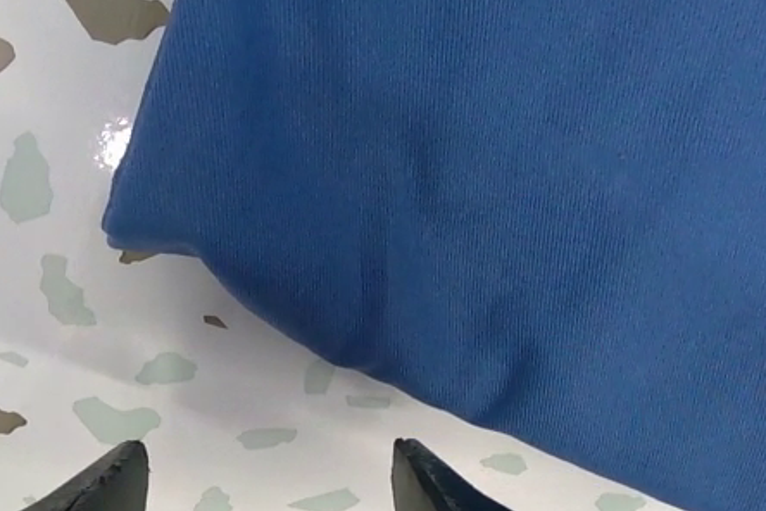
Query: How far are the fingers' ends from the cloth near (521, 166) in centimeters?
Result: around 7.8 centimetres
